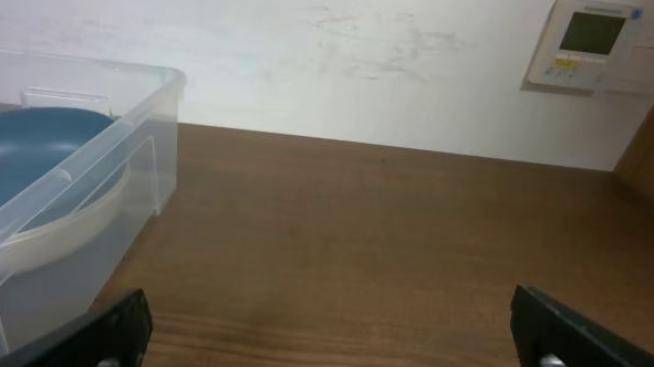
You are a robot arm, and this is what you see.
Q: Are the gripper fingertips closer than 8 centimetres to the container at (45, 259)? (yes/no)
A: no
